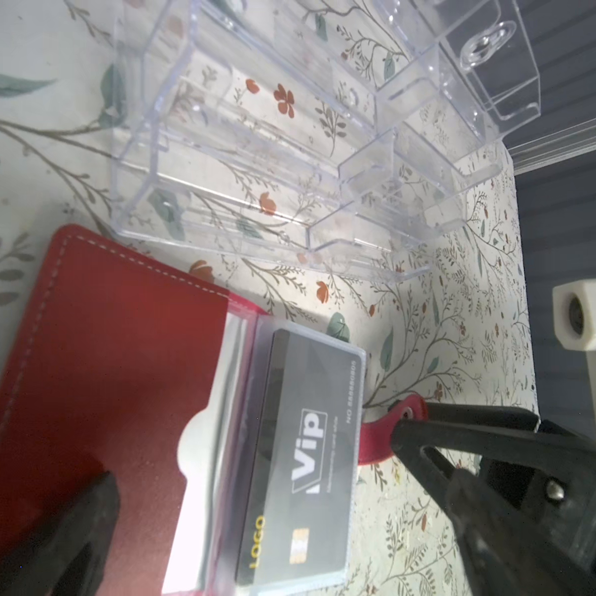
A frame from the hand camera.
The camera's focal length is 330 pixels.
the red card holder located at <104, 390> in-plane end effector correction: left: 5.3 centimeters, up: 2.0 centimeters
the red card holder located at <104, 390> axial distance ahead of gripper: 1.5 centimeters
